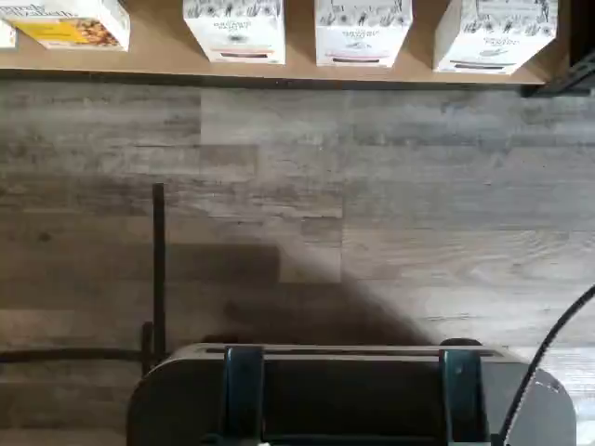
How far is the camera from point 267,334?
0.964 m

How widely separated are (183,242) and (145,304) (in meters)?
0.126

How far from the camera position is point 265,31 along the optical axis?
756mm

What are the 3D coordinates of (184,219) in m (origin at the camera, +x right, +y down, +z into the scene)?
(-0.209, -0.023, 0.968)

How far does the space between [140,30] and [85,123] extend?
195mm

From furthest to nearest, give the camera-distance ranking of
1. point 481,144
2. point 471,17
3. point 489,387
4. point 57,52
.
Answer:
point 481,144 → point 57,52 → point 471,17 → point 489,387

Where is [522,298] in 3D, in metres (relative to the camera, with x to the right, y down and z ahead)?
(0.366, 0.111, 0.953)

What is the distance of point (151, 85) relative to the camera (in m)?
0.967

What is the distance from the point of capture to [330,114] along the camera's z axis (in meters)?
0.963

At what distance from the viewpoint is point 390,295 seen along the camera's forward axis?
37.64 inches

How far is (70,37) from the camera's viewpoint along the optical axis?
32.80 inches

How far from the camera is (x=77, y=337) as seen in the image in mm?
975

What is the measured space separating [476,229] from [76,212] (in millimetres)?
686

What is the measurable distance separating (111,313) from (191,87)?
41.3 centimetres

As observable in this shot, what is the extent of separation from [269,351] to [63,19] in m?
0.524

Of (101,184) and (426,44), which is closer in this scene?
(426,44)

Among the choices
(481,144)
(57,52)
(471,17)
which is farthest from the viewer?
(481,144)

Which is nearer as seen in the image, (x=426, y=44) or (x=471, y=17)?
(x=471, y=17)

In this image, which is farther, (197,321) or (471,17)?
(197,321)

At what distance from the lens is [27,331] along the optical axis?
976 millimetres

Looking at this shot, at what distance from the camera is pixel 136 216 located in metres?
0.970

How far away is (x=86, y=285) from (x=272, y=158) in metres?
0.389

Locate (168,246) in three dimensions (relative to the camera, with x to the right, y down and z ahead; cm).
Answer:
(-23.7, 2.3, 96.9)
